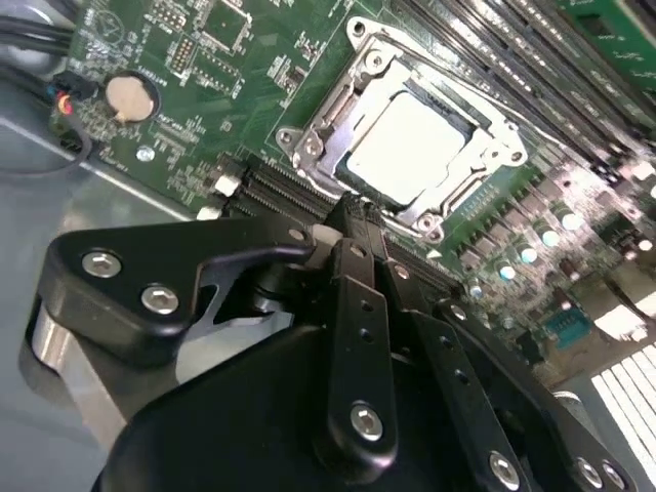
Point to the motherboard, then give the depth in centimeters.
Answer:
(185, 134), 19.1 centimeters

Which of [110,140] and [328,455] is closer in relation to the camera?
[328,455]

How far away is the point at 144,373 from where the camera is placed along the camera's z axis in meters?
0.068

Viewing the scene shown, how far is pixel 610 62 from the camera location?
164mm

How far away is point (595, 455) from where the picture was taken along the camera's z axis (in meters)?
0.083

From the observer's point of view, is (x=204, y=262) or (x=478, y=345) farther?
(x=478, y=345)

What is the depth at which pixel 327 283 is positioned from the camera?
0.106m

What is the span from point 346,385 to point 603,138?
0.182m

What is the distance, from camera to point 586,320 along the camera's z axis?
23.9cm

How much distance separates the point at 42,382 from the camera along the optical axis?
0.077 m

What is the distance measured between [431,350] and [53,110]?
0.198 meters

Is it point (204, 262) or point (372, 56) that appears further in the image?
point (372, 56)

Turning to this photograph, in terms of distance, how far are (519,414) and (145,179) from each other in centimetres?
19.0

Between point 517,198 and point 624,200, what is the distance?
0.056m

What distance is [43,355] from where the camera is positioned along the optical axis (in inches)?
2.88

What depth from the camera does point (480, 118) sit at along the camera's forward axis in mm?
180

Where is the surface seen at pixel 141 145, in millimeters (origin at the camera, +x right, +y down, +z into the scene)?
(-89, -48, 195)

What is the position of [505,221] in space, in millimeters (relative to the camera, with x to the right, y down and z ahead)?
(93, -11, 209)
